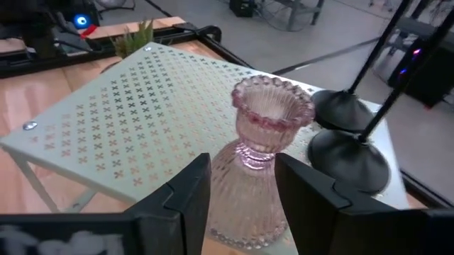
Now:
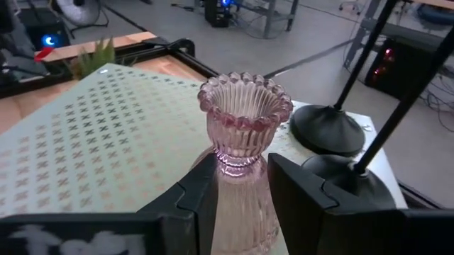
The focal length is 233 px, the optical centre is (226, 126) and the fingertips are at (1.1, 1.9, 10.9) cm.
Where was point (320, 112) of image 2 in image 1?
[335, 96]
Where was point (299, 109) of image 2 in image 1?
[316, 92]
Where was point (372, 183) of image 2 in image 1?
[373, 151]
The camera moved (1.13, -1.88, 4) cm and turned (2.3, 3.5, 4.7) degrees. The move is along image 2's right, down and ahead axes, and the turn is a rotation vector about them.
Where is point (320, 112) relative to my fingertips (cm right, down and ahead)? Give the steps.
Same point in image 1: (335, 96)
Lens distortion: small, but the parallax is too slight for a reliable depth
Depth ≈ 21.4 cm
Right of the camera = (x − centre x) × depth ÷ focal length = (320 − 226) × 21.4 ÷ 233 = 8.6 cm
Down from the camera = (y − centre y) × depth ÷ focal length = (112 − 126) × 21.4 ÷ 233 = -1.3 cm
From the fingertips = (right, down, depth) − fingertips = (8.6, -1.3, 21.4) − (1.1, 1.9, 10.9) = (7.5, -3.2, 10.5) cm
Between the fingers? no
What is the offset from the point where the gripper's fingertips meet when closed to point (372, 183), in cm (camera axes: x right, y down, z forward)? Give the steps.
Same point in image 1: (373, 151)
Lens distortion: small
Corrected for the turn = (373, 151) rotated by (-2.3, -3.5, -4.7) degrees = (356, 148)
Parallax in y = 148 − 183 = -35 px
Pixels from centre = 148 − 126 = 22 px
Depth = (focal length × move down − pixels from centre × move ahead) ÷ parallax = (233 × (-1.88) − 22 × 4) ÷ (-35) = (-438.04 − 88) ÷ (-35) = -526.04 ÷ (-35) = 15.0 cm
Right of the camera ≈ 9.6 cm
Down from the camera ≈ 3.7 cm
From the fingertips = (right, down, depth) − fingertips = (9.6, 3.7, 15.0) − (1.1, 1.9, 10.9) = (8.5, 1.8, 4.1) cm
Between the fingers? no
